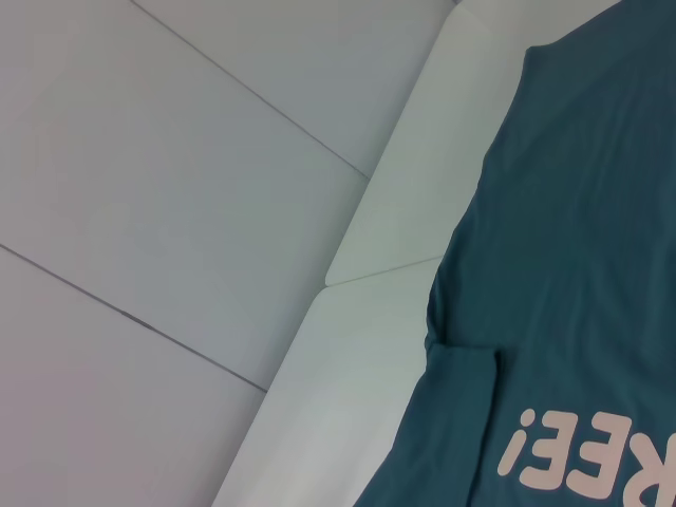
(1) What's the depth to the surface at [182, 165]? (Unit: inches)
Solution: 37.2
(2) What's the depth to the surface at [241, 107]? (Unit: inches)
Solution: 39.3
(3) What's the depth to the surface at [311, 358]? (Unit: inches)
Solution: 33.3
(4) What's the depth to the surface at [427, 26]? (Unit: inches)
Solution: 46.6
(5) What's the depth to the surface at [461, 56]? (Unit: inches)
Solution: 39.8
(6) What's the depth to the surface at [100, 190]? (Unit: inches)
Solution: 35.0
